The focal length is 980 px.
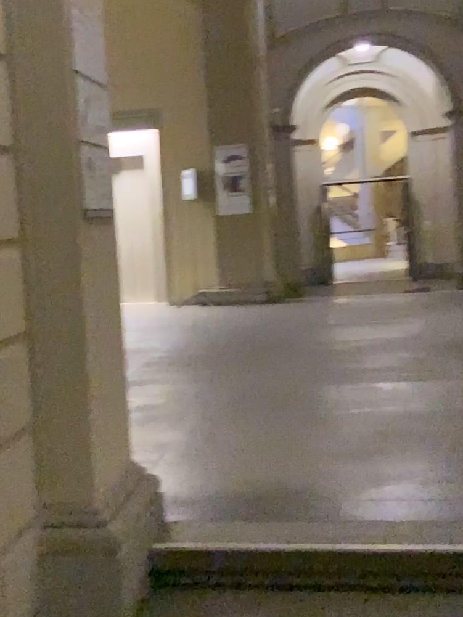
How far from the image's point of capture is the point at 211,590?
10.9 feet

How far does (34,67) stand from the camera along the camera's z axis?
3035mm

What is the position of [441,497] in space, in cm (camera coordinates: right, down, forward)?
(79, 71, 385)

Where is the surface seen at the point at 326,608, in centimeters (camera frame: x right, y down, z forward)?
(30, 95, 319)

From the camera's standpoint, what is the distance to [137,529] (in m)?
3.47

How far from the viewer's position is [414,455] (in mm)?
4386

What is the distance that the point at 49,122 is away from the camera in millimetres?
3103

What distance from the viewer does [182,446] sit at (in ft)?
15.5

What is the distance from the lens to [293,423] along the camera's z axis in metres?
5.02

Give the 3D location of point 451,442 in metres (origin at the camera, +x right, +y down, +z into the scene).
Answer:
(0.98, 0.60, 4.54)

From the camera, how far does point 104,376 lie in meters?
3.28

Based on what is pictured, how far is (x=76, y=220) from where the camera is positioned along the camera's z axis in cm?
318
